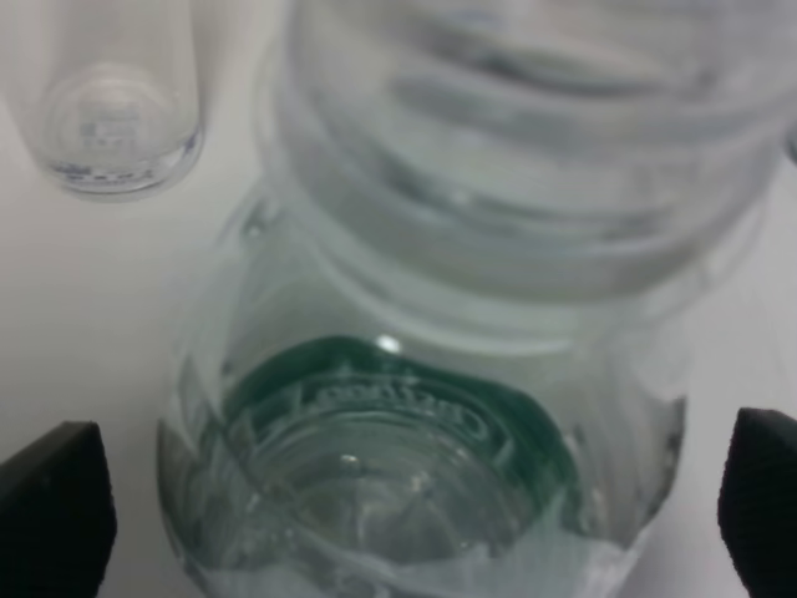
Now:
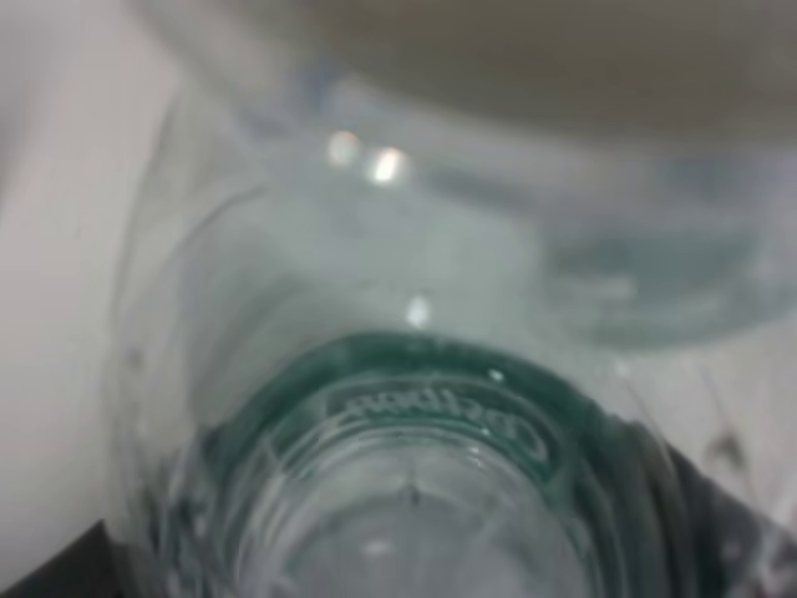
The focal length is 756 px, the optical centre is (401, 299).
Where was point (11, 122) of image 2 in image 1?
[220, 24]
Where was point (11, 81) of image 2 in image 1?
out of view
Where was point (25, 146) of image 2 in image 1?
[234, 46]
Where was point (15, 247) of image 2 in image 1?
[235, 137]
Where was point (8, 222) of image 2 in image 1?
[226, 115]
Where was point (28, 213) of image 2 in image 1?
[243, 107]
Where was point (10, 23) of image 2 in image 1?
out of view
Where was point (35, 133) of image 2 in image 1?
[242, 35]
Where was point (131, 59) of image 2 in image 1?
out of view
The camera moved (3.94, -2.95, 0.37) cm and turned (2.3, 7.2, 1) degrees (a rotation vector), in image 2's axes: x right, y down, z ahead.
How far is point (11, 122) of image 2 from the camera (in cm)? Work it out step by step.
Same point in image 1: (220, 24)
Lens distortion: small
Without the rotation = (220, 24) rotated by (-2.3, -7.2, -1) degrees = (114, 52)
Disparity in x = 114 - 11 = 103 px
Pixels from centre = 114 - 401 = -287 px
Depth = (focal length · move right - pixels from centre · move ahead) / disparity = (756 · 3.94 - (-287) · 0.37) / 103 = (2978.64 - (-106.19)) / 103 = 3084.83 / 103 = 29.9 cm
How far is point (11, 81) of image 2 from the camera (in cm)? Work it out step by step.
Same point in image 1: out of view, so can't triangulate
Estimated depth ≈ 32.0 cm
